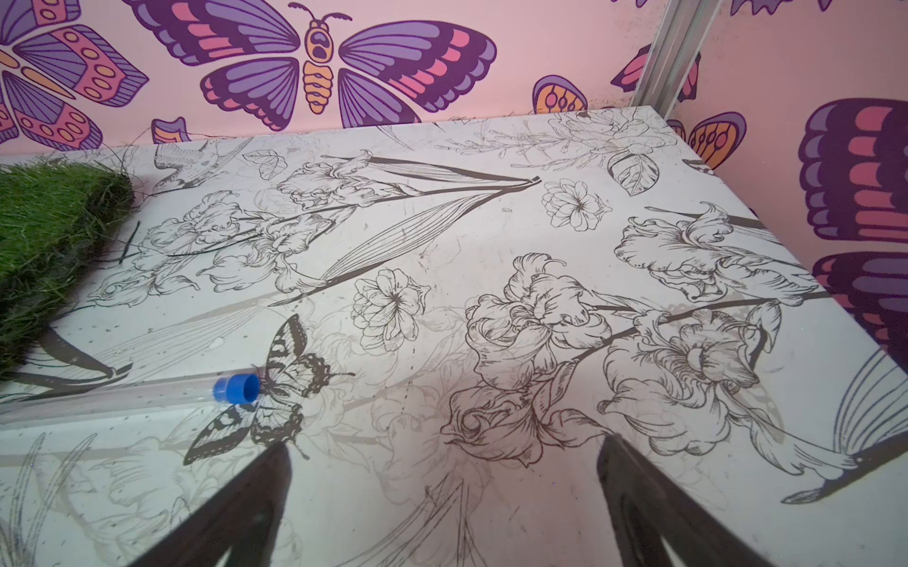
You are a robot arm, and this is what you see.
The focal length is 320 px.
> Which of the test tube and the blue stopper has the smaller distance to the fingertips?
blue stopper
